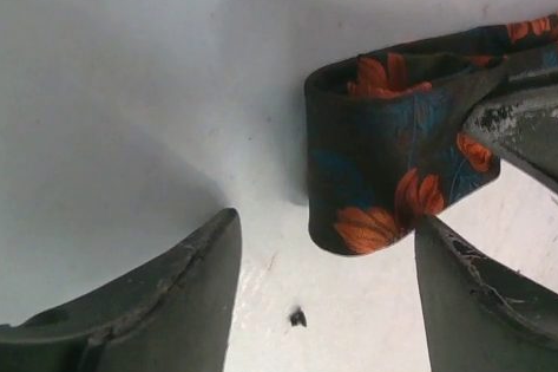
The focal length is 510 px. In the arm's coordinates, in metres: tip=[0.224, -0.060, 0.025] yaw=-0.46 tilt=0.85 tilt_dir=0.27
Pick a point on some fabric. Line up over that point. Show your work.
Fabric: pixel (395, 164)
Where the gripper would land: (323, 223)
Gap right in the image ≈ 0.015 m
Gap up in the image ≈ 0.019 m
Image right, in the arm's axes = (cos(yaw), sin(yaw)) = (cos(-0.46), sin(-0.46)) = (0.896, -0.444)
Image up, in the arm's axes = (-sin(yaw), cos(yaw)) = (0.444, 0.896)
Move = gap right · image right + gap up · image up = 0.015 · (0.896, -0.444) + 0.019 · (0.444, 0.896) = (0.022, 0.010) m
Target = tip + move = (0.224, -0.060) + (0.022, 0.010) = (0.246, -0.050) m
Length of the move = √(0.022² + 0.010²) = 0.024 m
Already lined up (within 0.02 m)? 0.024 ≥ 0.02, so no
